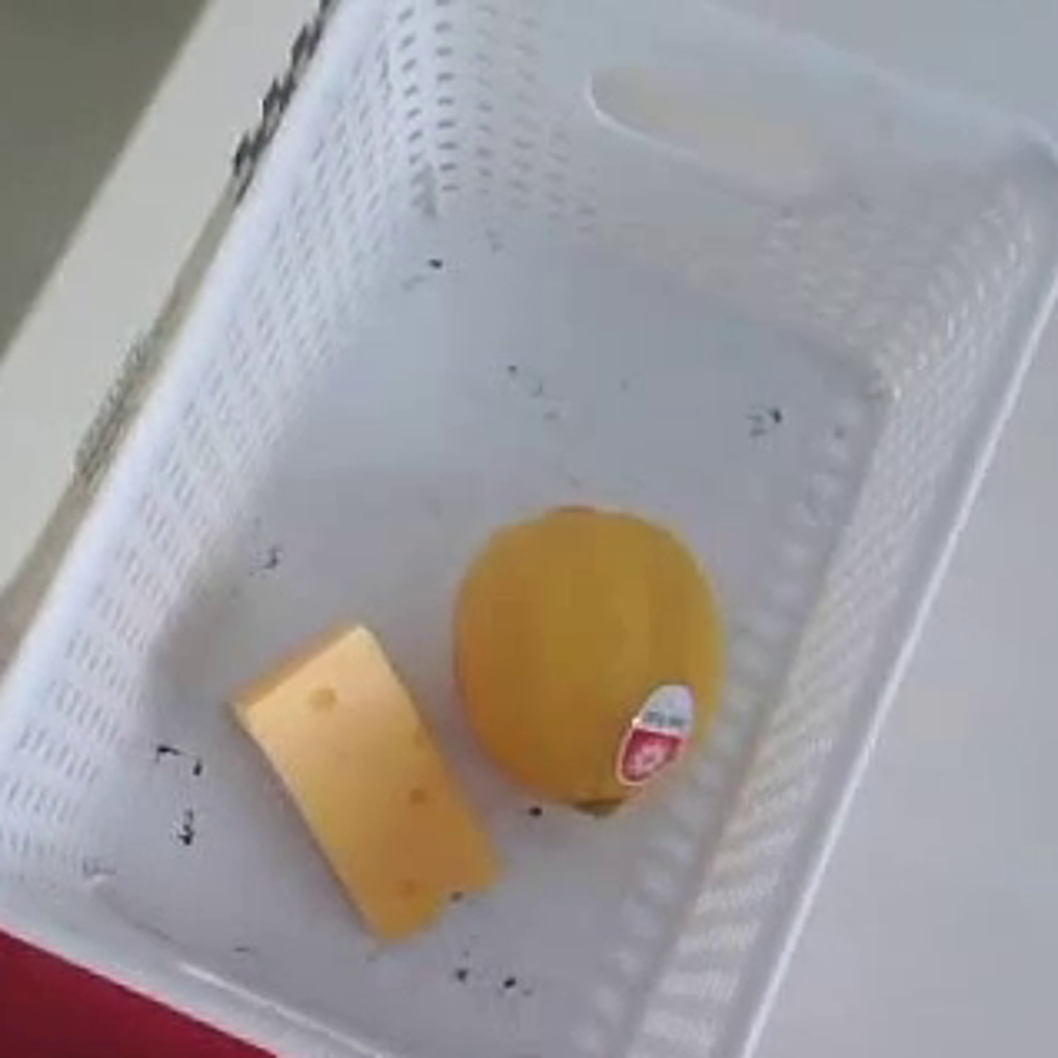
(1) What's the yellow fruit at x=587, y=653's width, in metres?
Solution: The width across the yellow fruit at x=587, y=653 works out to 0.055 metres.
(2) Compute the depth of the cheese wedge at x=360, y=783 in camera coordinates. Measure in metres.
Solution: The cheese wedge at x=360, y=783 sits 0.350 metres from the camera.
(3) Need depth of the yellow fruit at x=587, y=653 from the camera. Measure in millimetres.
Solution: Along the camera's viewing axis, the yellow fruit at x=587, y=653 is 328 millimetres out.
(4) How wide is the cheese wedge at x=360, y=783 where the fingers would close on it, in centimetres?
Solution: The width of the cheese wedge at x=360, y=783 is 3.3 centimetres.
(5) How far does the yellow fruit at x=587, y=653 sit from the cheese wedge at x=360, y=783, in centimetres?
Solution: The 3D distance between the cheese wedge at x=360, y=783 and the yellow fruit at x=587, y=653 comes to 5.8 centimetres.
